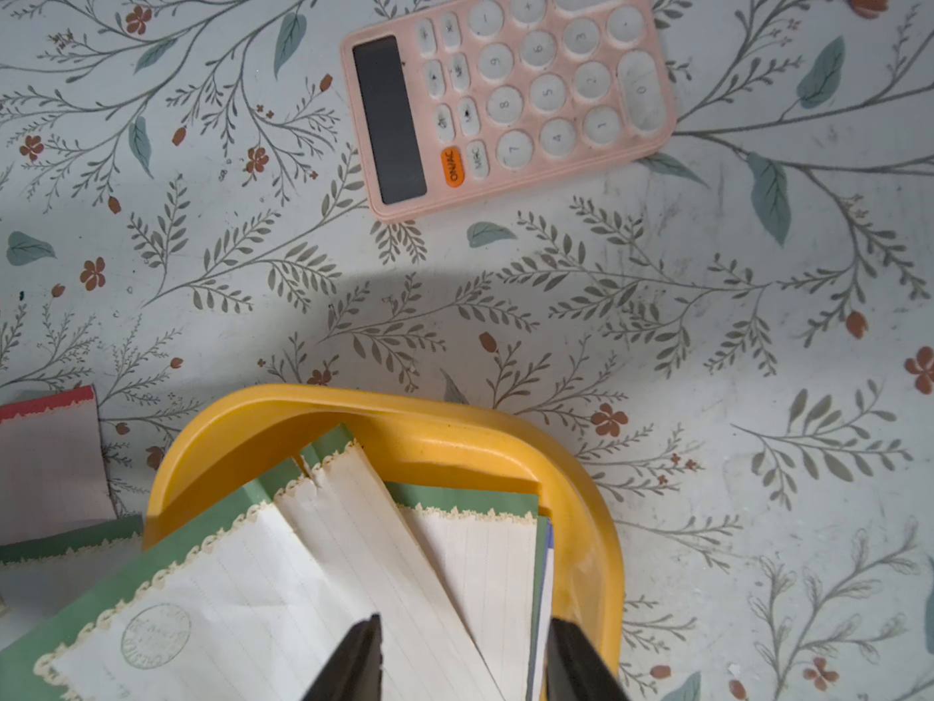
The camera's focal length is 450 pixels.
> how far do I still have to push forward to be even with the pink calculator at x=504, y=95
0.171 m
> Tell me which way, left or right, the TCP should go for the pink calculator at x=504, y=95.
right
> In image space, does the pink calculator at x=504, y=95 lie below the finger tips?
no
